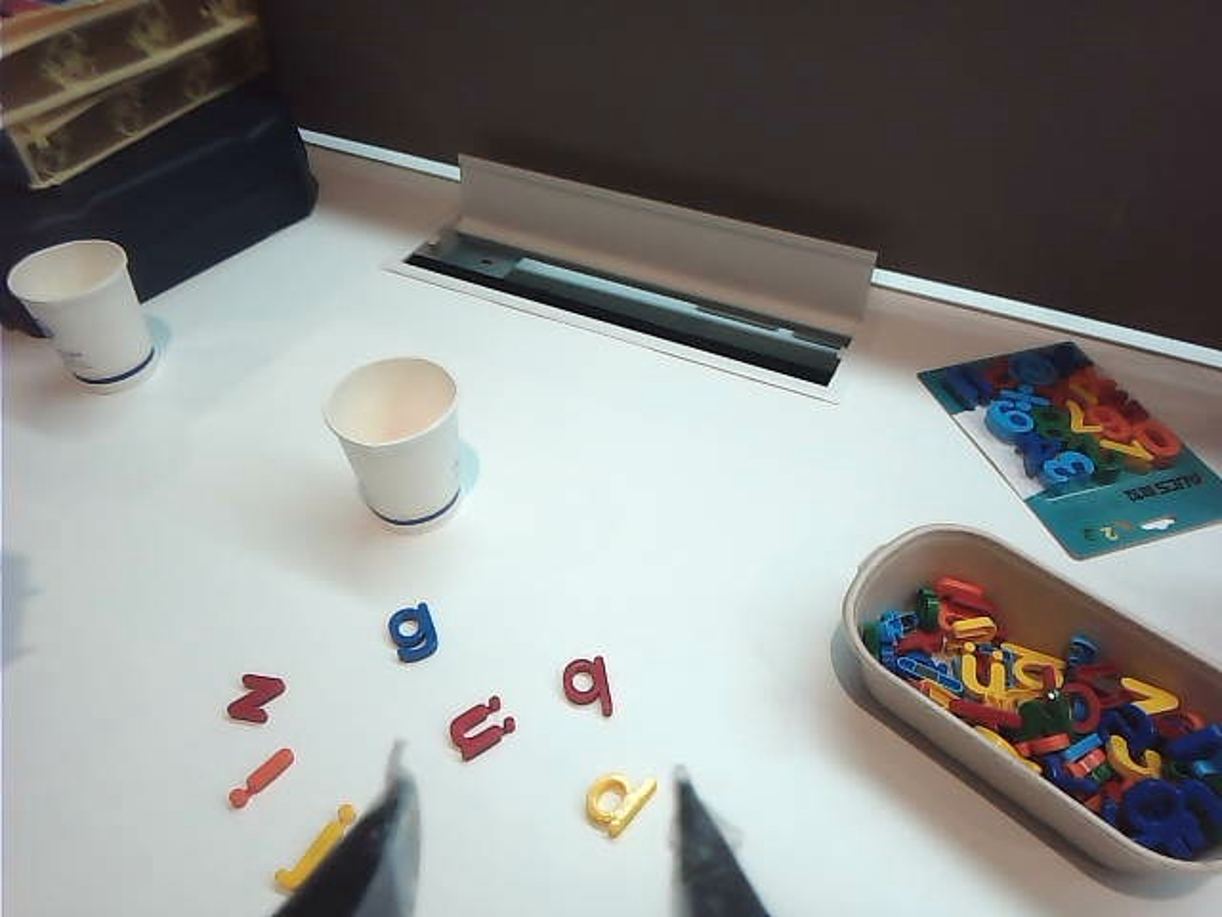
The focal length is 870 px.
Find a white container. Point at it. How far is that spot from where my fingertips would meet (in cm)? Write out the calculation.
Where the fingertips would meet: at (541, 794), depth ≈ 9.6 cm
White container: at (392, 411), depth ≈ 52.0 cm
Forward = object depth − fingertip depth = 52.0 − 9.6 = 42.4 cm
Right of the fingertips ≈ -12.9 cm
Down from the fingertips ≈ -6.4 cm
Total distance = √(forward² + right² + down²) = √(42.4² + (-12.9)² + (-6.4)²) = 44.8 cm
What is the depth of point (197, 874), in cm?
38.0
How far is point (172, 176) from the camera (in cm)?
66.6
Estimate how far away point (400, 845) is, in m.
0.088
